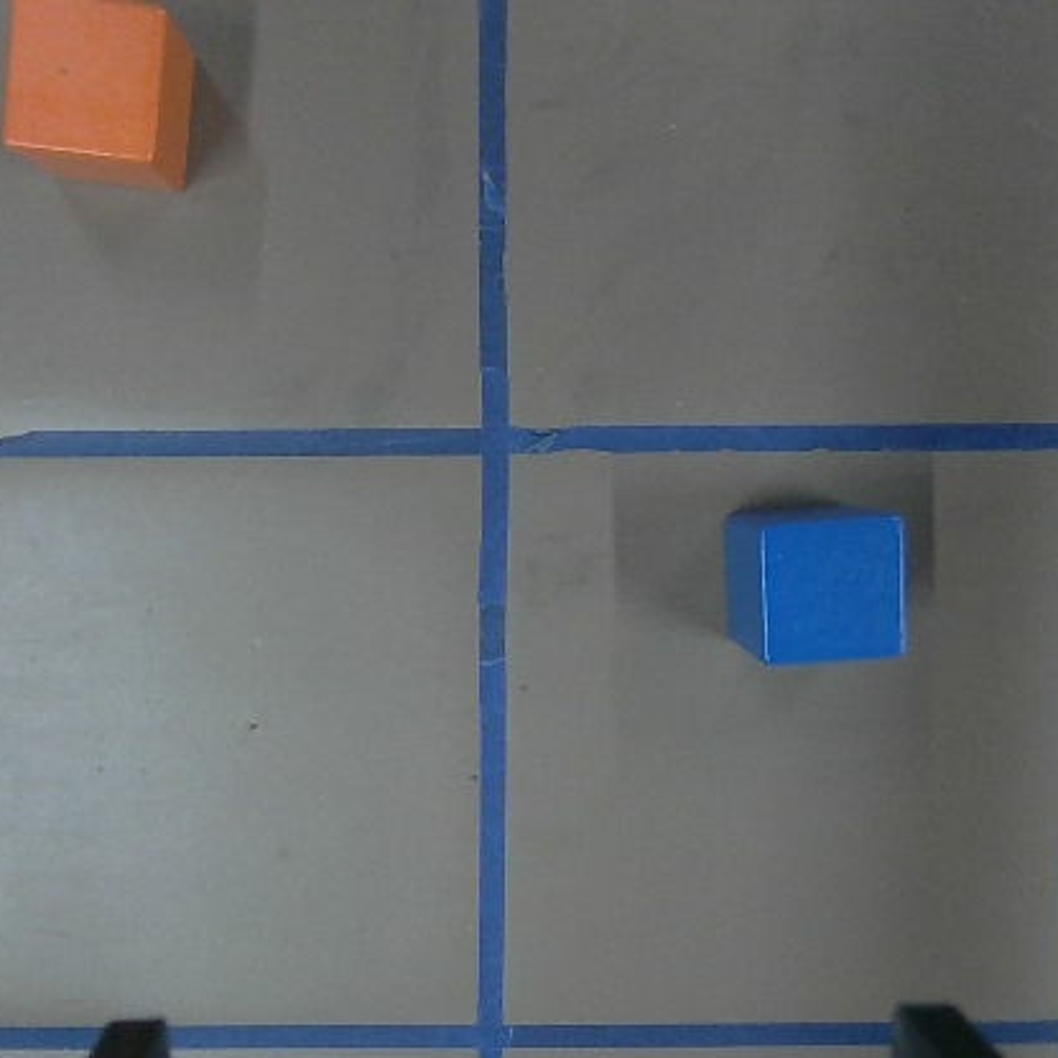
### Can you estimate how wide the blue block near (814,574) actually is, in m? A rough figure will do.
It's about 0.06 m across.

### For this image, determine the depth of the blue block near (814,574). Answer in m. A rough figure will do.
About 0.40 m from the camera.

